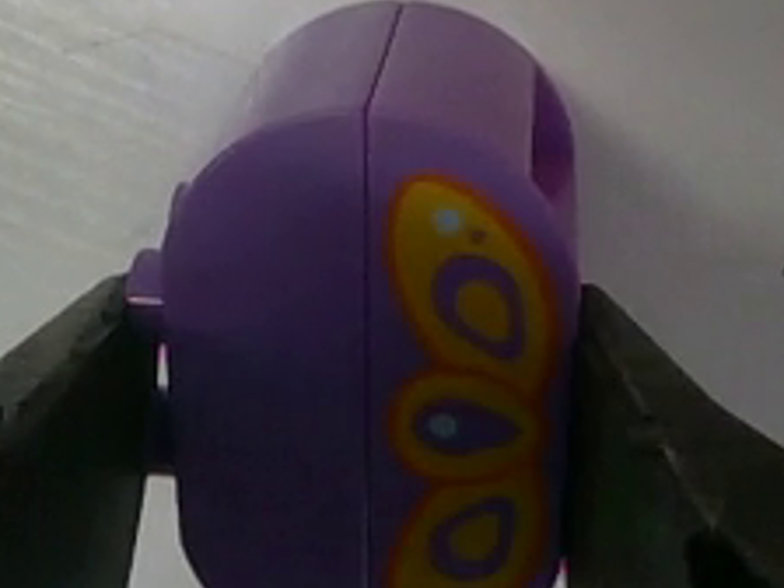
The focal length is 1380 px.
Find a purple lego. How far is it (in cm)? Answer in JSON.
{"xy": [355, 295], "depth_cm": 12.4}
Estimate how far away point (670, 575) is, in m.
0.080
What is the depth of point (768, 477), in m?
0.093
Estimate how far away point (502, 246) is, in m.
0.122
